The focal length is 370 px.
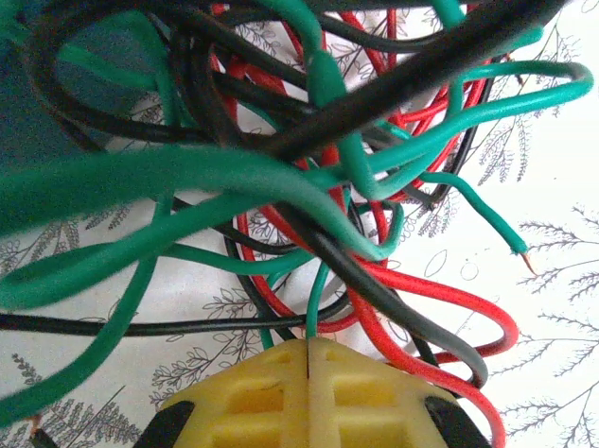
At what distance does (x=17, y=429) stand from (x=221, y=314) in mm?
71

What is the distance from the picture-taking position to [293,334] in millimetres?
117

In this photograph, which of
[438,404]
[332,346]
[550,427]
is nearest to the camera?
[438,404]

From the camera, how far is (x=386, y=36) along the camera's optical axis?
0.134 meters

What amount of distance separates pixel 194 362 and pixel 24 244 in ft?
0.230

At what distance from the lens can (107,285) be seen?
12.1 centimetres

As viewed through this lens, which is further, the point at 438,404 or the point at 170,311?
the point at 170,311

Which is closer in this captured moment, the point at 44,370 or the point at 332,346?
the point at 332,346

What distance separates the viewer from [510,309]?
11.9 centimetres

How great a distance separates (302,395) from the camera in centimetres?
6.5

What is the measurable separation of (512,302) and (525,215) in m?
0.030

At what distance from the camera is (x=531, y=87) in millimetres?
131

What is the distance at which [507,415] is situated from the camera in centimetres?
11.3

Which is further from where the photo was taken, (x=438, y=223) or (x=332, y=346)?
(x=438, y=223)

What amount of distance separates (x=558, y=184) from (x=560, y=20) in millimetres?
64

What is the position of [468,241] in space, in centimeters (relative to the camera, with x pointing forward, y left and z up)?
(12.2, -5.7, -0.6)

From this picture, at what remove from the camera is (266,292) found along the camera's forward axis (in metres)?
0.114

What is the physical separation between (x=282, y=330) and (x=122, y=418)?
2.24 inches

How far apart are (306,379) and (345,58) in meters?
0.111

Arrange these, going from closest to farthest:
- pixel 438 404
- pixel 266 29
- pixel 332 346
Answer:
pixel 438 404
pixel 332 346
pixel 266 29

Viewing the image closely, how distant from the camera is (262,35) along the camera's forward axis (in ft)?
0.443

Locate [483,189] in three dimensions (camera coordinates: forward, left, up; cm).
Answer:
(12.5, -6.3, 1.2)

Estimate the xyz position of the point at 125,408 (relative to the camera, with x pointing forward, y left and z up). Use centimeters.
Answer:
(11.5, 5.4, -5.8)
